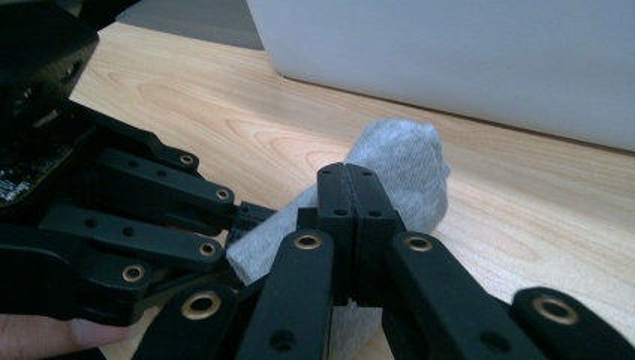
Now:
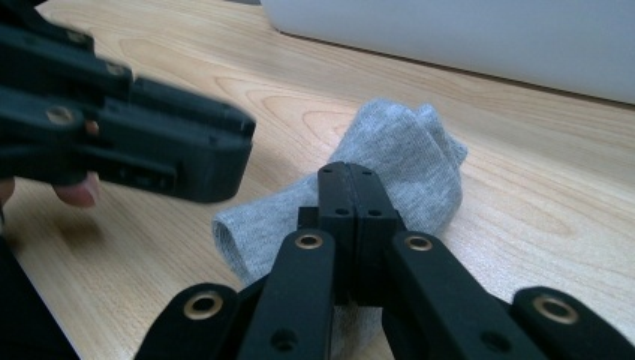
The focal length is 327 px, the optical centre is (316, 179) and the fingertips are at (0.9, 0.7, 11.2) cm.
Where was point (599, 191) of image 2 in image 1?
[563, 221]
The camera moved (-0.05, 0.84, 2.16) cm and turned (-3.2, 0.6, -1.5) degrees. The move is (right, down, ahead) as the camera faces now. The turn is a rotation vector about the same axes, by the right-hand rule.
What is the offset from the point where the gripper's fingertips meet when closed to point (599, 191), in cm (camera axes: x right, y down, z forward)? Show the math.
Match in image 1: (563, 221)
Lens distortion: small
With the camera's turn undone = (563, 221) rotated by (3.2, -0.6, 1.5) degrees = (555, 209)
Parallax in x = 555 - 599 = -44 px
Pixels from centre = 555 - 316 = 239 px
Depth = (focal length * move right - pixels from centre * move ahead) / parallax = (327 * (-0.05) - 239 * 2.16) / (-44) = (-16.35 - 516.24) / (-44) = -532.59 / (-44) = 12.1 cm
Right of the camera = (x - centre x) * depth / focal length = (599 - 316) * 12.1 / 327 = 10.5 cm
Down from the camera = (y - centre y) * depth / focal length = (191 - 179) * 12.1 / 327 = 0.4 cm
From the fingertips = (right, down, depth) - fingertips = (10.5, 0.4, 12.1) - (0.9, 0.7, 11.2) = (9.6, -0.3, 0.9) cm
Between the fingers? no
